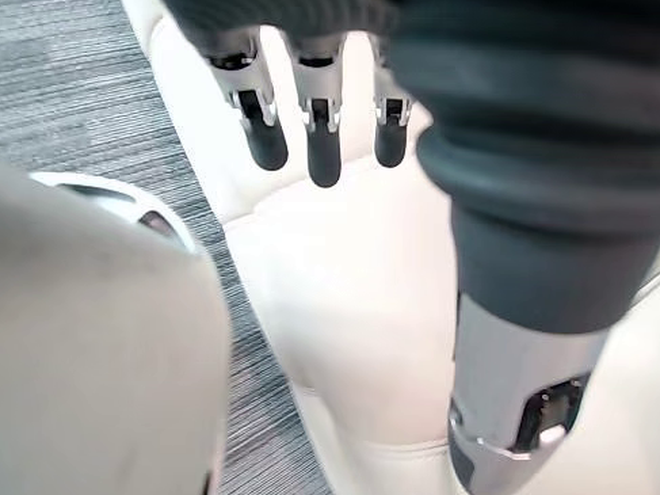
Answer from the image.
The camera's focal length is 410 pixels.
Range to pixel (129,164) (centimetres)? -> around 56.6 cm
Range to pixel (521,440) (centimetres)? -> around 7.1 cm
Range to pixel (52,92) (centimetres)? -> around 54.6 cm
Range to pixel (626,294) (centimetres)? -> around 5.5 cm
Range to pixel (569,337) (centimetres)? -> around 5.8 cm
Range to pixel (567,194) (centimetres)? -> around 4.8 cm
